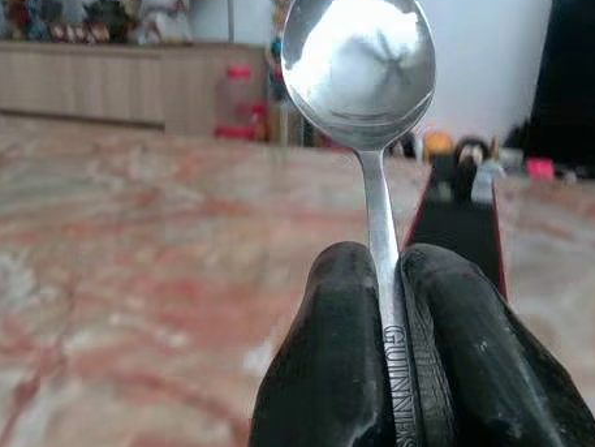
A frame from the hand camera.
camera range to the spoon at 361,41 = 12.9 centimetres
the surface at 117,348 distance to camera = 37.1 centimetres
the surface at 346,106 camera depth = 12.9 centimetres
range offset the surface at 255,150 behind the surface at 141,394 = 66.5 centimetres
lens-to-surface at 81,348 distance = 36.9 centimetres
viewer distance to the surface at 431,274 = 8.0 centimetres
the surface at 125,149 camera depth = 96.8 centimetres
line length the surface at 431,274 to the spoon at 361,41 = 7.2 centimetres
